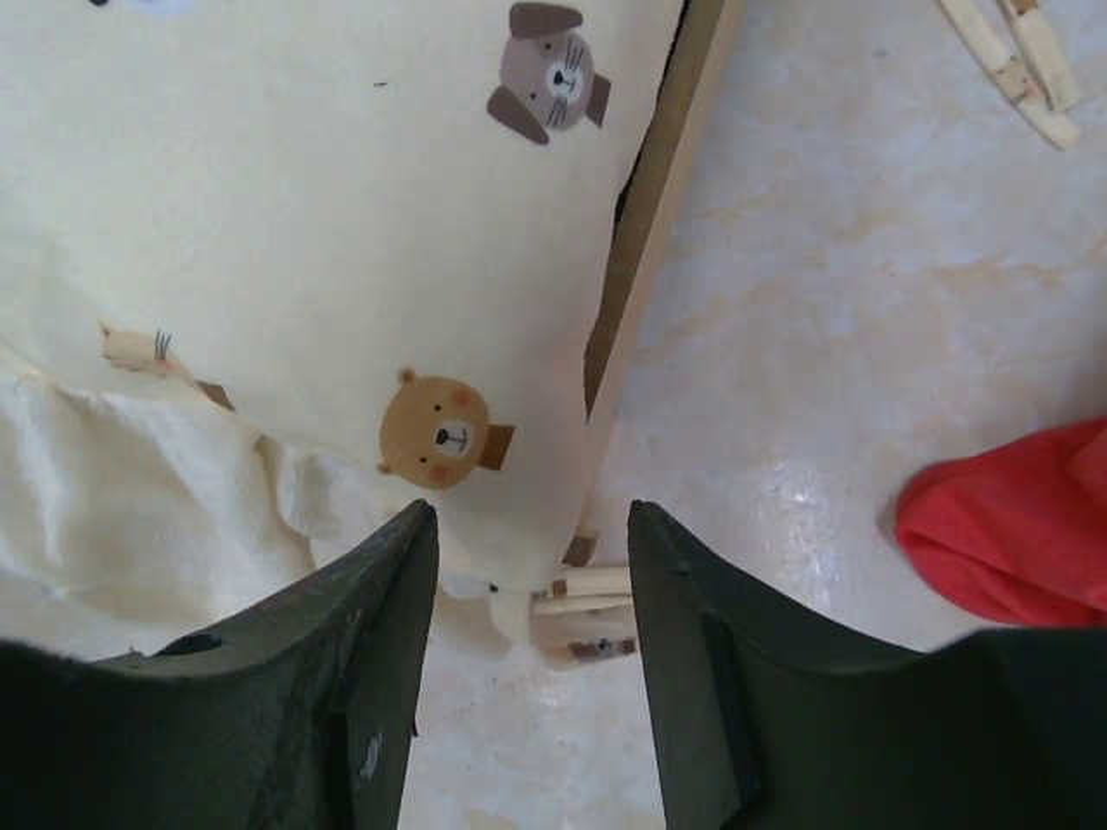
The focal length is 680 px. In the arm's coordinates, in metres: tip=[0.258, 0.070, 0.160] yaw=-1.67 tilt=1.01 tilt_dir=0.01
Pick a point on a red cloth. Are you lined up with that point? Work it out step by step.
Red cloth: at (1000, 528)
Spot straight below the gripper: (552, 512)
Error right in the image ≈ 0.151 m
Error up in the image ≈ -0.006 m
Image right, in the arm's axes = (cos(yaw), sin(yaw)) = (cos(-1.67), sin(-1.67)) = (-0.099, -0.995)
Image up, in the arm's axes = (-sin(yaw), cos(yaw)) = (0.995, -0.099)
Move = error right × image right + error up × image up = 0.151 × (-0.099, -0.995) + (-0.006) × (0.995, -0.099) = (-0.021, -0.150) m
New position = tip + move = (0.258, 0.070) + (-0.021, -0.150) = (0.237, -0.080) m
Distance to move = √((-0.021)² + (-0.150)²) = 0.151 m
Lined up (within 0.02 m)? 0.151 ≥ 0.02, so no
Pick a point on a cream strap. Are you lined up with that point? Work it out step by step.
Cream strap: at (1009, 73)
Spot straight below the gripper: (552, 512)
Error right in the image ≈ 0.178 m
Error up in the image ≈ 0.185 m
Image right, in the arm's axes = (cos(yaw), sin(yaw)) = (cos(-1.67), sin(-1.67)) = (-0.099, -0.995)
Image up, in the arm's axes = (-sin(yaw), cos(yaw)) = (0.995, -0.099)
Move = error right × image right + error up × image up = 0.178 × (-0.099, -0.995) + 0.185 × (0.995, -0.099) = (0.166, -0.195) m
New position = tip + move = (0.258, 0.070) + (0.166, -0.195) = (0.424, -0.125) m
Distance to move = √(0.166² + (-0.195)²) = 0.256 m
Lined up (within 0.02 m)? 0.256 ≥ 0.02, so no
